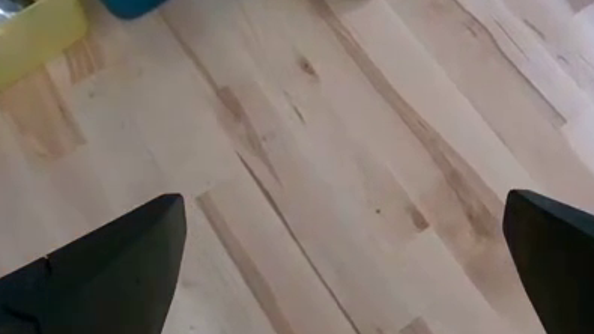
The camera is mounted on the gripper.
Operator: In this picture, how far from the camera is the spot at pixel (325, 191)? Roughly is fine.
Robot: 36 centimetres
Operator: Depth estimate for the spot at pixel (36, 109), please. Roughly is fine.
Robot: 37 centimetres
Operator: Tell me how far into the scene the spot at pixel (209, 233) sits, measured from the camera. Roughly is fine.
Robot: 35 centimetres
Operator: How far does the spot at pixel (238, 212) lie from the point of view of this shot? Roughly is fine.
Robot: 36 centimetres
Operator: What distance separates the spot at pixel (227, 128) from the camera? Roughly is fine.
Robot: 37 centimetres
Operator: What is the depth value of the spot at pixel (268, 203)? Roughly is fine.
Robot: 36 centimetres
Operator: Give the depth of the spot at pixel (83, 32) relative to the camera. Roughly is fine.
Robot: 38 centimetres
